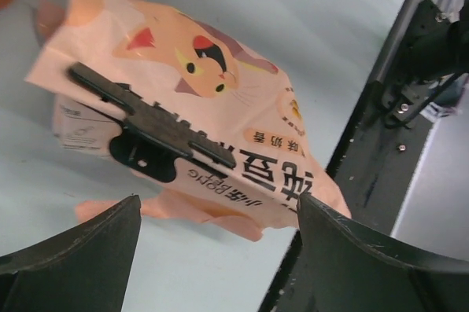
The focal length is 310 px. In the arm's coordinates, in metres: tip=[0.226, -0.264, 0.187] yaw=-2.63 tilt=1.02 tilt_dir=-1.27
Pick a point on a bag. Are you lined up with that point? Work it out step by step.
Bag: at (186, 68)
Where the gripper would land if it went straight down: (181, 201)
Error right in the picture ≈ -0.006 m
Error up in the picture ≈ 0.089 m
Picture right, in the arm's axes = (cos(yaw), sin(yaw)) = (cos(-2.63), sin(-2.63)) = (-0.872, -0.490)
Picture up, in the arm's axes = (-sin(yaw), cos(yaw)) = (0.490, -0.872)
Move = error right × picture right + error up × picture up = -0.006 × (-0.872, -0.490) + 0.089 × (0.490, -0.872) = (0.049, -0.075) m
Target = tip + move = (0.226, -0.264) + (0.049, -0.075) = (0.275, -0.339) m
Distance to move = √(0.049² + (-0.075)²) = 0.090 m
Lined up (within 0.02 m)? 0.090 ≥ 0.02, so no
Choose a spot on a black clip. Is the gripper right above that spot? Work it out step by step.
Black clip: at (157, 141)
Where the gripper would land if it went straight down: (181, 201)
Error right in the picture ≈ -0.027 m
Error up in the picture ≈ 0.035 m
Picture right, in the arm's axes = (cos(yaw), sin(yaw)) = (cos(-2.63), sin(-2.63)) = (-0.872, -0.490)
Picture up, in the arm's axes = (-sin(yaw), cos(yaw)) = (0.490, -0.872)
Move = error right × picture right + error up × picture up = -0.027 × (-0.872, -0.490) + 0.035 × (0.490, -0.872) = (0.041, -0.017) m
Target = tip + move = (0.226, -0.264) + (0.041, -0.017) = (0.267, -0.281) m
Distance to move = √(0.041² + (-0.017)²) = 0.044 m
Lined up (within 0.02 m)? 0.044 ≥ 0.02, so no
